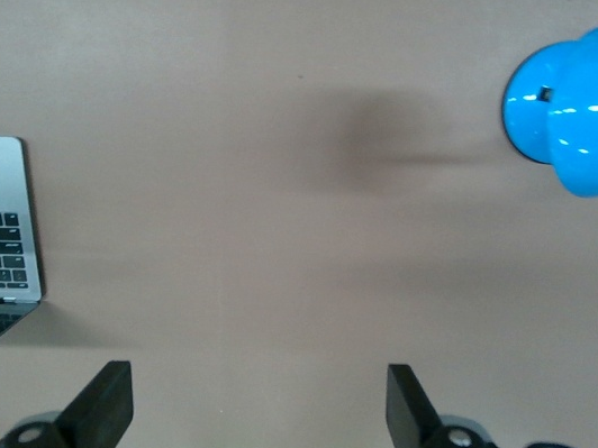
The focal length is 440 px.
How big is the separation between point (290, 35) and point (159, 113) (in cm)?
17.7

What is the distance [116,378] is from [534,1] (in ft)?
1.837

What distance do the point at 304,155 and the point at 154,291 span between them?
26.1 centimetres

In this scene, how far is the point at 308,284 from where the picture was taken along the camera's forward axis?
56.8 cm

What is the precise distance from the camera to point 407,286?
1.881 ft

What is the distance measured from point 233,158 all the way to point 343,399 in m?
0.368

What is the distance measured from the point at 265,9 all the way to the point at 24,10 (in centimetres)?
26.8

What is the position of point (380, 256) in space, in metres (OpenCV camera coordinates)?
(0.104, 0.042, 0.560)

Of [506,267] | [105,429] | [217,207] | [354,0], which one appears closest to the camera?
[105,429]

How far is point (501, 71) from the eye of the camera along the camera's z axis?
502 mm

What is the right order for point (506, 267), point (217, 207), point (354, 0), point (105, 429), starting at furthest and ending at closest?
point (506, 267) > point (217, 207) > point (354, 0) > point (105, 429)

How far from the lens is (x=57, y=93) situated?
1.617ft

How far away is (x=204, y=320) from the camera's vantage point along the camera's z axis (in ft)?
1.894

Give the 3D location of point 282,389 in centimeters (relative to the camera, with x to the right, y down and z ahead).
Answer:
(-2.3, 23.1, 61.0)

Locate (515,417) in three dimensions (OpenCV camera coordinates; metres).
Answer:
(0.313, 0.280, 0.635)

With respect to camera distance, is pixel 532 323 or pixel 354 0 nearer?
pixel 354 0

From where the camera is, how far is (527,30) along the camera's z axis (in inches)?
19.35

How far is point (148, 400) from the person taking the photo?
609mm

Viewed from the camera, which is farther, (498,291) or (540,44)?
(498,291)

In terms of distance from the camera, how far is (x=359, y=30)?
486 millimetres

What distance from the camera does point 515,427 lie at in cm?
64.0

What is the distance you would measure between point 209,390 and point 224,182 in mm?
295
